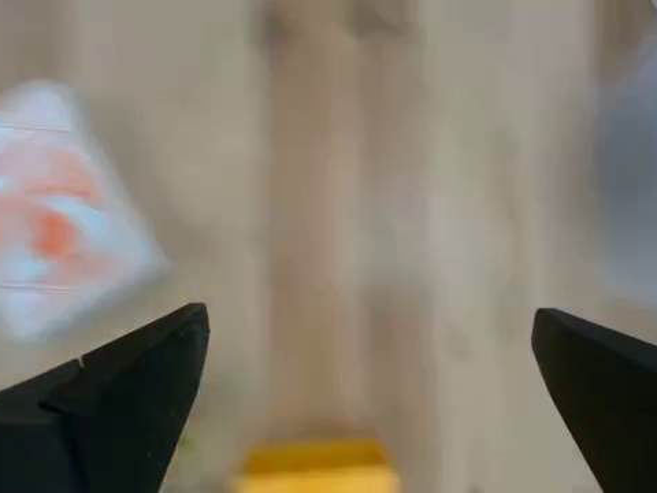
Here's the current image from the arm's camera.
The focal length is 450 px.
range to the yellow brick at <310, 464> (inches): 7.3
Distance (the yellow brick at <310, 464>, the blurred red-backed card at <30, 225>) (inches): 6.1
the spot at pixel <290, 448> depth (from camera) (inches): 8.2
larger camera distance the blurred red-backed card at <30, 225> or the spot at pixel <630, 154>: spot at pixel <630, 154>
